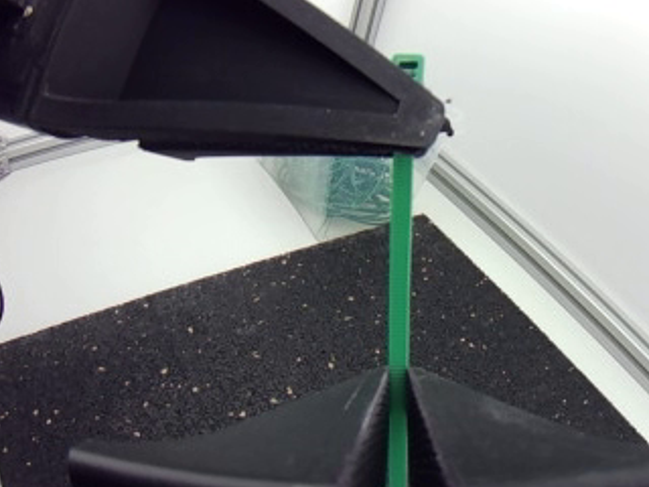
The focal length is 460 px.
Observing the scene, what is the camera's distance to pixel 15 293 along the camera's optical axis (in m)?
0.446

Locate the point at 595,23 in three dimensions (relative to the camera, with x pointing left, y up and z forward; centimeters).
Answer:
(-32.4, 28.2, 45.4)

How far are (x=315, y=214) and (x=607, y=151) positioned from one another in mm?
379

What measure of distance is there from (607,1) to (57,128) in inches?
23.27

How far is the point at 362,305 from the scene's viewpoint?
499 millimetres

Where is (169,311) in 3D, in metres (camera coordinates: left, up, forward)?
(0.162, -0.068, 0.455)

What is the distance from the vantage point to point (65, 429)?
34.0 cm

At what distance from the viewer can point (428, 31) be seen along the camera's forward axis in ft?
2.321

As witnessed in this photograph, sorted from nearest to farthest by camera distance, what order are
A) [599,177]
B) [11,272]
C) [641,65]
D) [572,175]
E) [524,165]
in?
[641,65]
[11,272]
[599,177]
[572,175]
[524,165]

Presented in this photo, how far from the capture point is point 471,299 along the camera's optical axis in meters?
0.528

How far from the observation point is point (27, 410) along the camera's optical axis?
342 millimetres

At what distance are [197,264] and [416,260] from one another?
0.266 metres

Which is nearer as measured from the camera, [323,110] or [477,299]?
[323,110]

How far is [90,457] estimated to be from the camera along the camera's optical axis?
0.041 m

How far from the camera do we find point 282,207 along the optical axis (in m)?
0.623

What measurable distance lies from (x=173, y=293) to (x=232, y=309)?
67mm

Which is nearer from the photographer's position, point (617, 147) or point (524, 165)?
point (617, 147)
